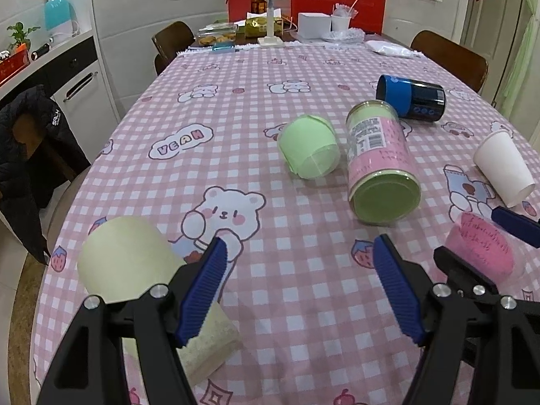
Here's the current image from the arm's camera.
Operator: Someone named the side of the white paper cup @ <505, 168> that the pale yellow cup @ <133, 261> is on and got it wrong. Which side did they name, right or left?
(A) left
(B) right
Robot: (B) right
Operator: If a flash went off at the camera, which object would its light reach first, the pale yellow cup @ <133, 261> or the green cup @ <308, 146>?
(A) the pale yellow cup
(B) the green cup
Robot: (A) the pale yellow cup
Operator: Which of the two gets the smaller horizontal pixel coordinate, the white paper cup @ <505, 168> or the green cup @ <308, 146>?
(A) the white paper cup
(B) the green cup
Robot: (B) the green cup
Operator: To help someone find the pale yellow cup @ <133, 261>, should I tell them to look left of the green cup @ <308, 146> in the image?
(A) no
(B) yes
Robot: (B) yes
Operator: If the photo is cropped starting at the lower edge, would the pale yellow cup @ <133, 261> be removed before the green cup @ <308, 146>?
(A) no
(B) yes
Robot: (B) yes
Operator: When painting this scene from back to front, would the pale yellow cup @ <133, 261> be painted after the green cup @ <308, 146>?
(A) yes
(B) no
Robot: (A) yes
